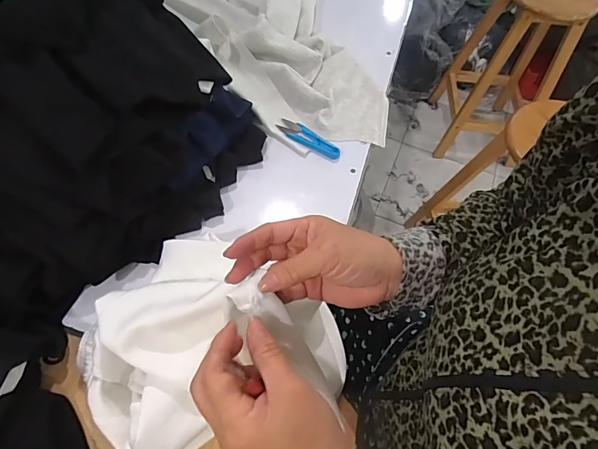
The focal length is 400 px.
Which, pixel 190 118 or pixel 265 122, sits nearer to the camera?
pixel 190 118

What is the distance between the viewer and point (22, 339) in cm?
43.9

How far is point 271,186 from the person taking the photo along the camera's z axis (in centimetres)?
62.0

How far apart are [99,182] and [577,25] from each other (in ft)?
4.701

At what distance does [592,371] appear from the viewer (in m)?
0.208

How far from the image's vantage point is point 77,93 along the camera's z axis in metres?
0.425

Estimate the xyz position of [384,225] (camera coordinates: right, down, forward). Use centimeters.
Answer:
(30.9, 0.3, 142.9)

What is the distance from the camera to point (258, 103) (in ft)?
2.164

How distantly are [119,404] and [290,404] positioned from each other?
0.895ft

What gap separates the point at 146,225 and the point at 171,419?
0.233 metres

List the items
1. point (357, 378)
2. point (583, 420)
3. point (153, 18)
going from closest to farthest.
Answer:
point (583, 420), point (153, 18), point (357, 378)

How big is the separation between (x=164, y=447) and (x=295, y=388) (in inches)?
8.66

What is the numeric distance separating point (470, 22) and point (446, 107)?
0.368 meters

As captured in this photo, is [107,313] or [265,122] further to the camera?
[265,122]

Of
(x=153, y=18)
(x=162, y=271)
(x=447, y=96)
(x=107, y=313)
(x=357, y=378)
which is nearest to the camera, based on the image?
(x=107, y=313)

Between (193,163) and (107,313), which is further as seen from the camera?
(193,163)

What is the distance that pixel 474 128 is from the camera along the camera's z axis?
1.470 meters

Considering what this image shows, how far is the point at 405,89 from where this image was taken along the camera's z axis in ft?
5.641

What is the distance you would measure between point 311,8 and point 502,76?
44.86 inches

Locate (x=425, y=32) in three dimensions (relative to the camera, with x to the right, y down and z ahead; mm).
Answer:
(533, -812, 1644)

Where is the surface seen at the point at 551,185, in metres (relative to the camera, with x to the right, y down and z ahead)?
(0.194, -0.030, 0.300)

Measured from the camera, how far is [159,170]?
47.8cm

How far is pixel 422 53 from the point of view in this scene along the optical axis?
5.458 feet
